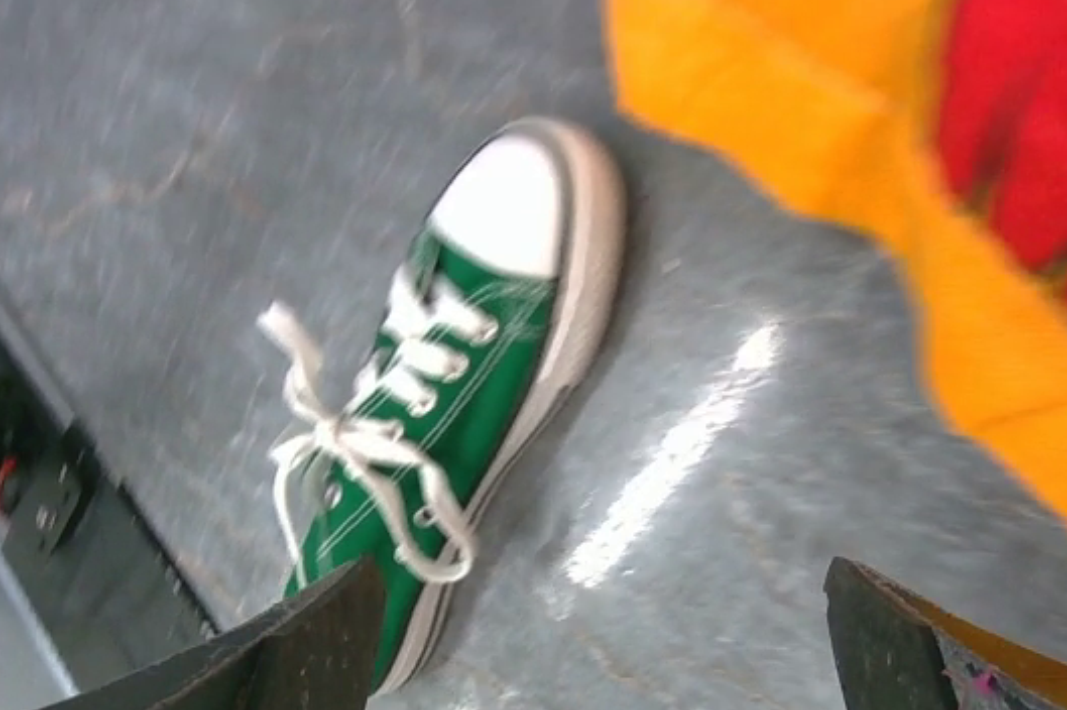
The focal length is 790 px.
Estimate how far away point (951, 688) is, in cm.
9.7
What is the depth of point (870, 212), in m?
0.24
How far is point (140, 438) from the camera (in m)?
0.46
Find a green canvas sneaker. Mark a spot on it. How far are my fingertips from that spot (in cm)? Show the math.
Where the fingertips would meet: pixel (603, 580), depth ≈ 14.9 cm
Green canvas sneaker: pixel (493, 325), depth ≈ 28.6 cm
Forward = object depth − fingertip depth = 28.6 − 14.9 = 13.7 cm
Right of the fingertips ≈ -4.2 cm
Down from the fingertips ≈ -7.3 cm
Distance = √(forward² + right² + down²) = √(13.7² + (-4.2)² + (-7.3)²) = 16.1 cm
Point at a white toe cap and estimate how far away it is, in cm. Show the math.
Location: (499, 210)
Edges: (482, 261), (550, 151)
Span in pixels = √((550 − 482)² + (261 − 151)²) = 129 px
Physical span ≈ 4.7 cm
Depth = focal length × physical span / span in pixels = 790 × 4.7 / 129 = 28.8 cm
